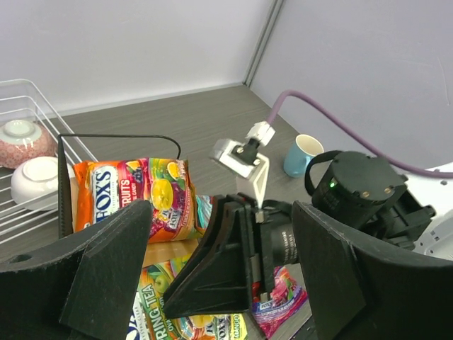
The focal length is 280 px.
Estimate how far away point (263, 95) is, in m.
1.070
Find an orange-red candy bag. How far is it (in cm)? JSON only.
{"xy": [109, 184], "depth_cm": 35.7}
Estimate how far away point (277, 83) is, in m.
1.009
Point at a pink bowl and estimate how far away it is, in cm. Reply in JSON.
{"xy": [25, 141], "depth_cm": 52.5}
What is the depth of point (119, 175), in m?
0.366
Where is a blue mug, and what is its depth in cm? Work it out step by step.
Location: (306, 146)
Opposite edges: (286, 172), (315, 138)
Size in the image = sqrt((315 - 286)^2 + (172 - 138)^2) = 45 px
Physical size ≈ 12.1 cm
Distance = focal length * physical size / size in the image = 280 * 12.1 / 45 = 75.3 cm
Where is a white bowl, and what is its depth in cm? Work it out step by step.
Location: (35, 177)
Opposite edges: (34, 159), (34, 210)
Size in the image = 210 - 159 = 51 px
Physical size ≈ 9.0 cm
Distance = focal length * physical size / size in the image = 280 * 9.0 / 51 = 49.4 cm
